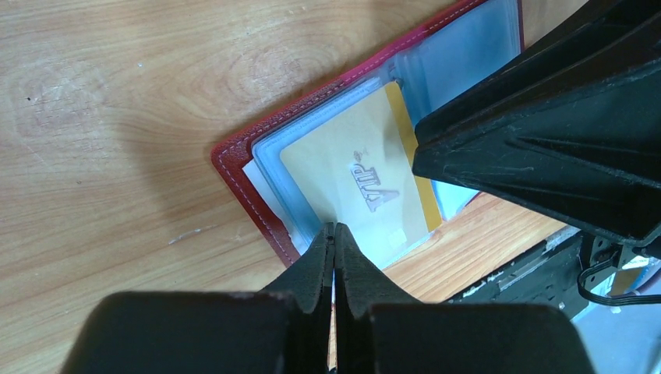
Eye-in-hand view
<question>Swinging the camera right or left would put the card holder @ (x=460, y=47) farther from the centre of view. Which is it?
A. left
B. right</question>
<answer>A. left</answer>
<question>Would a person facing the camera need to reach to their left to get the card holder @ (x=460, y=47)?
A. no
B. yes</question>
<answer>B. yes</answer>
